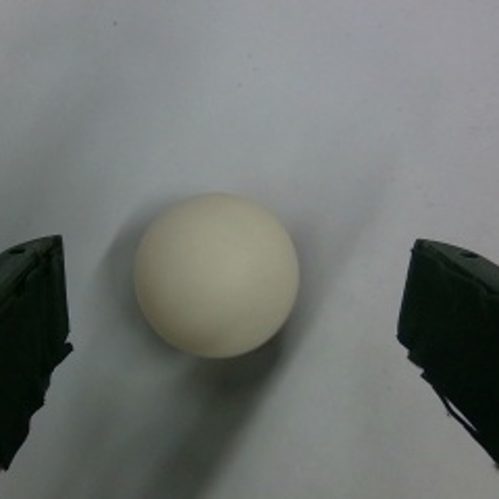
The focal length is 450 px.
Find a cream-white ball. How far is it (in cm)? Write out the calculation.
Pixel: (217, 277)
Endpoints: (134, 276), (298, 276)
Apparent span = 298 - 134 = 164 px
Physical span ~ 3.7 cm
Distance from the camera = focal length * physical span / apparent span = 450 * 3.7 / 164 = 10.2 cm
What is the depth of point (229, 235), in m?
0.10
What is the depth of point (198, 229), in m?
0.10
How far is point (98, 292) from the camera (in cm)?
12.9
